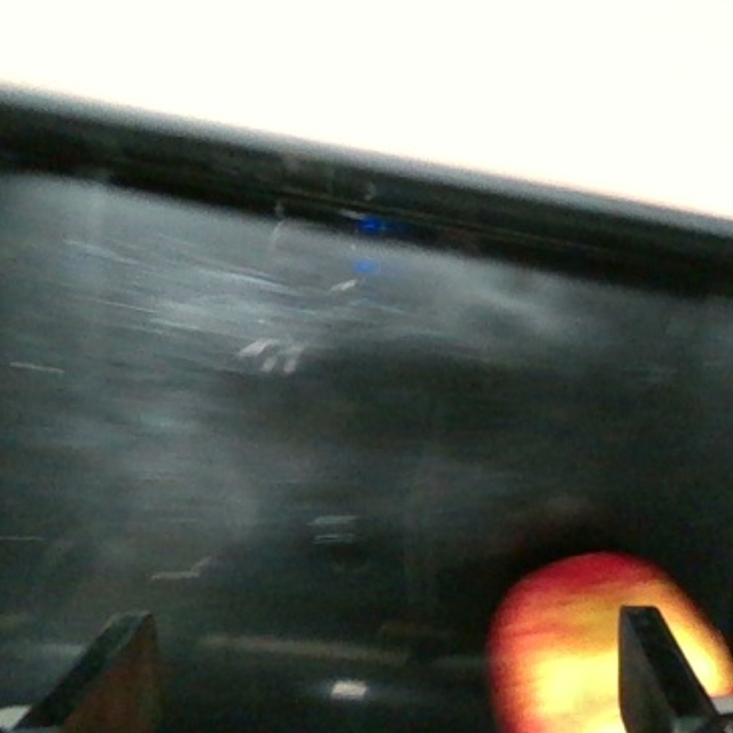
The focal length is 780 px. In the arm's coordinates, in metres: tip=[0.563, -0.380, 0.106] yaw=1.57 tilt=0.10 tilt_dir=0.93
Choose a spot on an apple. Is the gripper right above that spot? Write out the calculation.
Apple: pixel (552, 635)
Going straight down, the gripper lands at: (387, 462)
Offset right in the image ≈ 0.049 m
Offset up in the image ≈ -0.041 m
Image right, in the arm's axes = (cos(yaw), sin(yaw)) = (cos(1.57), sin(1.57)) = (0.001, 1.000)
Image up, in the arm's axes = (-sin(yaw), cos(yaw)) = (-1.000, 0.001)
Move = offset right * image right + offset up * image up = 0.049 * (0.001, 1.000) + (-0.041) * (-1.000, 0.001) = (0.041, 0.049) m
Target = tip + move = (0.563, -0.380) + (0.041, 0.049) = (0.604, -0.331) m
Distance to move = sqrt(0.041^2 + 0.049^2) = 0.064 m
Lined up (within 0.02 m)? 0.064 >= 0.02, so no
